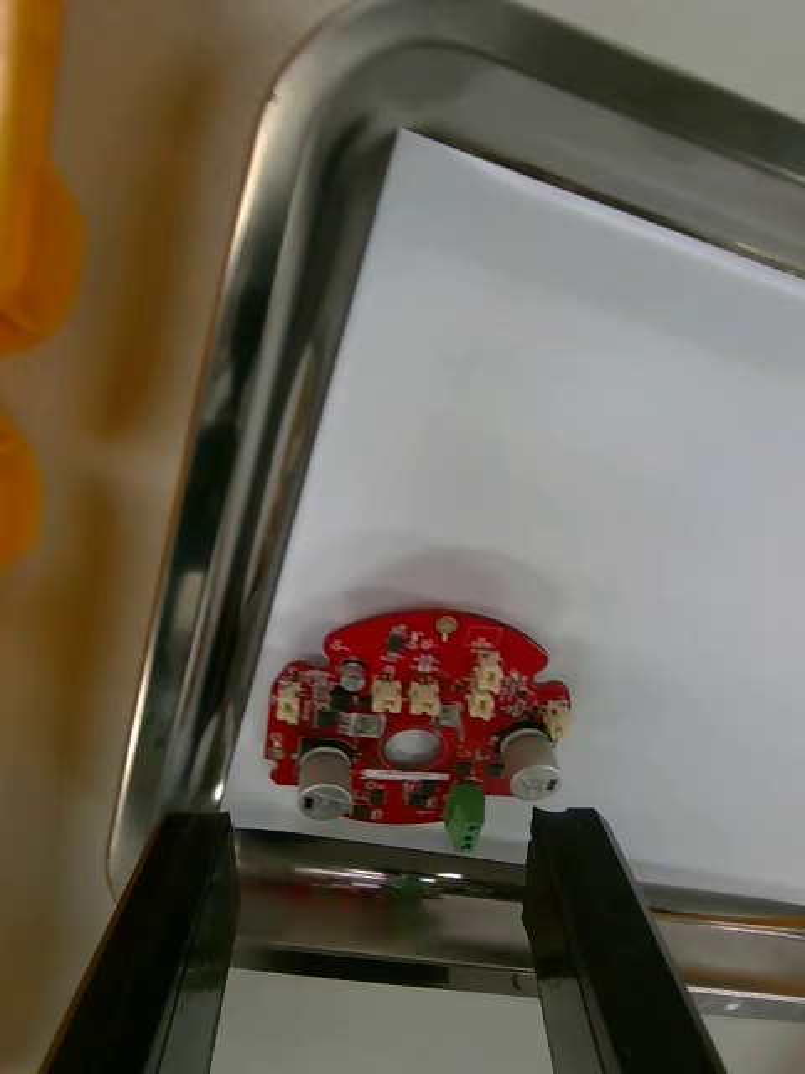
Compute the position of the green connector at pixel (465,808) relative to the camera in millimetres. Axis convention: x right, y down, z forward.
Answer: (25, 92, 210)
